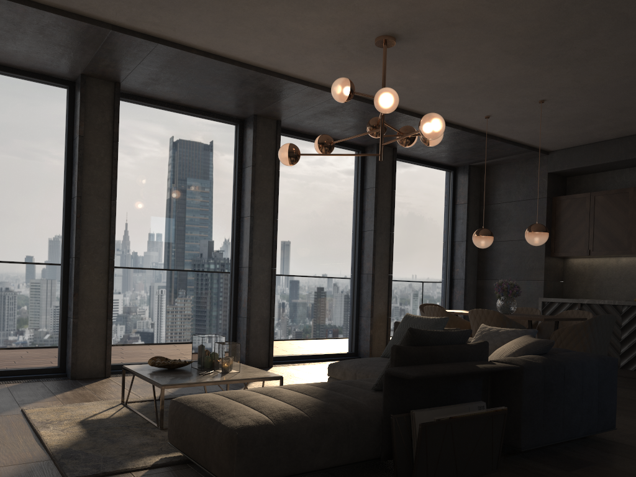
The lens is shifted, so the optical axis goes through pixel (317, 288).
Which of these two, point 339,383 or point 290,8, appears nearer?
point 339,383

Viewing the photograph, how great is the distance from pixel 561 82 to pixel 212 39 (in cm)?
331

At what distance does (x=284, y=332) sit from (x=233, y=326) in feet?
2.46

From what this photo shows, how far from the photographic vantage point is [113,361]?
19.4ft

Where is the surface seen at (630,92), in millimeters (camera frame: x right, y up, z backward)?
(3139, 1970, -5516)

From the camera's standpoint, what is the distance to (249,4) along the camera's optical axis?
159 inches

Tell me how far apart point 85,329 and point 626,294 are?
22.3 ft

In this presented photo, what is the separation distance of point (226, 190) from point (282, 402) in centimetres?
421

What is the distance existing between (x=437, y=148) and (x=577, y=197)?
207 cm

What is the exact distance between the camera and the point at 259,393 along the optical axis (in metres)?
3.17

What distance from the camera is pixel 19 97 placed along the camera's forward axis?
5343mm

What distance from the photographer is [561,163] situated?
25.3 ft

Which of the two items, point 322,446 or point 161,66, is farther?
point 161,66

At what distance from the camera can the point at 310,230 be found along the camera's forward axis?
288 inches

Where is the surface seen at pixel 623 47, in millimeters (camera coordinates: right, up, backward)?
(2522, 1989, -4522)

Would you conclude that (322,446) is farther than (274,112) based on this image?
No

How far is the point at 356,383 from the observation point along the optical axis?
3.53 metres

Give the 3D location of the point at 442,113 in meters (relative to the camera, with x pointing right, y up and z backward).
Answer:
(1.45, 2.03, -6.37)

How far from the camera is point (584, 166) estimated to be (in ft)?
24.5

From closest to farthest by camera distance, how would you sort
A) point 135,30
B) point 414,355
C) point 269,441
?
point 269,441, point 414,355, point 135,30

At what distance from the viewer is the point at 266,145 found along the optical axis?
260 inches

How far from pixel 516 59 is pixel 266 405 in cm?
386

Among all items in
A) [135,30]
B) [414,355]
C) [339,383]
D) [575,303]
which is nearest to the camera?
[414,355]
